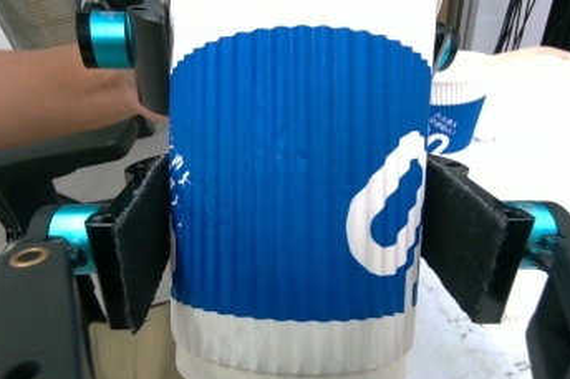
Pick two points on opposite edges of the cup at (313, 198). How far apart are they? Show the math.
Real size ~ 6.0 cm
Endpoints: (171, 198), (423, 198)
Size in the image = 423 - 171 = 252 px
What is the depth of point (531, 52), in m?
0.55
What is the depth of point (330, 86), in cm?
7.3
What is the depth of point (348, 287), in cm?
7.7
